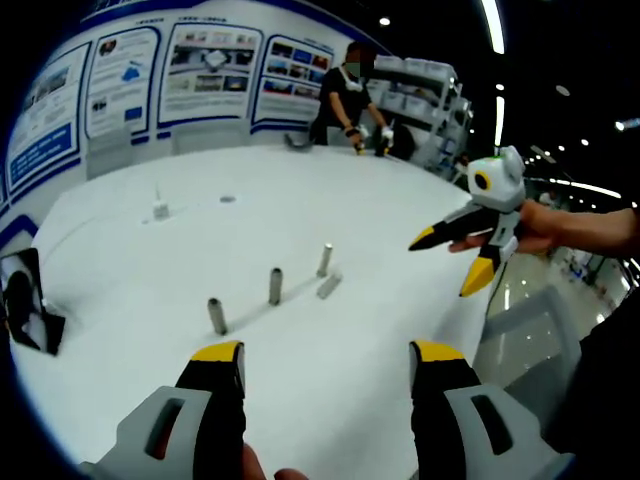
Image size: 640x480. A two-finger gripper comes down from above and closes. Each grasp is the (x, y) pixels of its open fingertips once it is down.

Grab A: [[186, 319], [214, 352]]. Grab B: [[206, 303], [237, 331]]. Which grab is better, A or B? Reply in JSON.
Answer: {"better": "B", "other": "misses"}

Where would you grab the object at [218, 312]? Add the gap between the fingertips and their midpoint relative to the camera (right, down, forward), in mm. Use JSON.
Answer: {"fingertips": [[207, 312], [230, 326]], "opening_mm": 34, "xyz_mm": [-114, 80, 200]}

